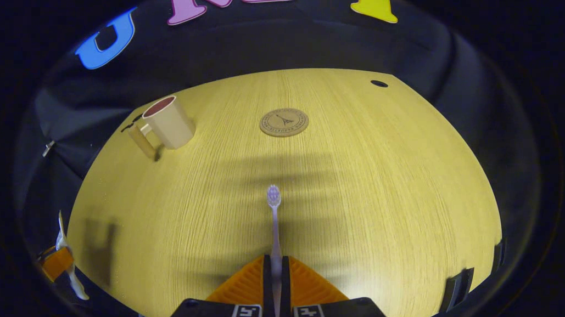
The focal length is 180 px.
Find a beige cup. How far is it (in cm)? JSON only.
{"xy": [167, 121], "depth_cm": 26.7}
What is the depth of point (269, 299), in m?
0.079
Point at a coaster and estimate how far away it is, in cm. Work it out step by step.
Position in the image: (284, 122)
Edges: (259, 122), (308, 122)
Size in pixels = 308 - 259 = 49 px
Real size ≈ 9.0 cm
Distance = focal length · real size / size in pixels = 180 · 9.0 / 49 = 33.1 cm
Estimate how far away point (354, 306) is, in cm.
5.8
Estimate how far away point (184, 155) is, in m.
0.309
